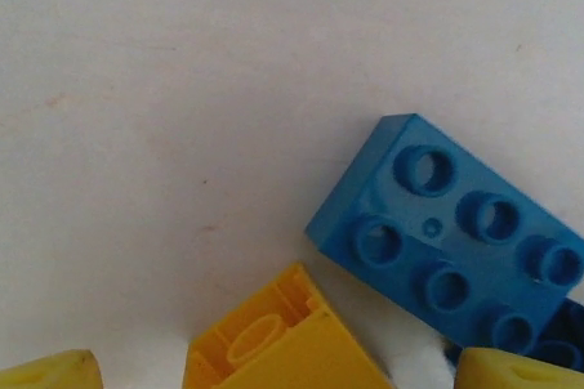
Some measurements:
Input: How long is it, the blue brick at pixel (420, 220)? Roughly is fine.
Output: End to end, the blue brick at pixel (420, 220) spans about 5 centimeters.
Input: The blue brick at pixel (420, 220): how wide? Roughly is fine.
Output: Width-wise, the blue brick at pixel (420, 220) comes in at 3 centimeters.
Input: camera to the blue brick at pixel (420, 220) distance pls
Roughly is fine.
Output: The distance between the camera and the blue brick at pixel (420, 220) comes out to 10 centimeters.
